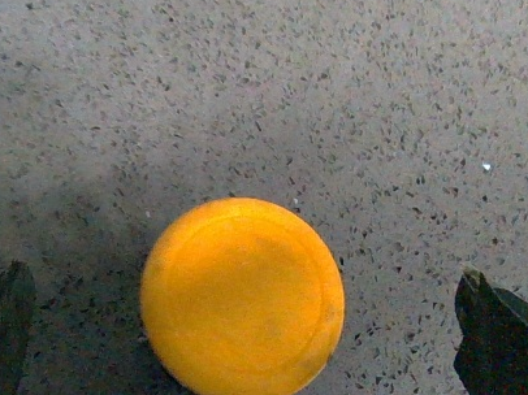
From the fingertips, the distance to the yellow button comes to 1cm.
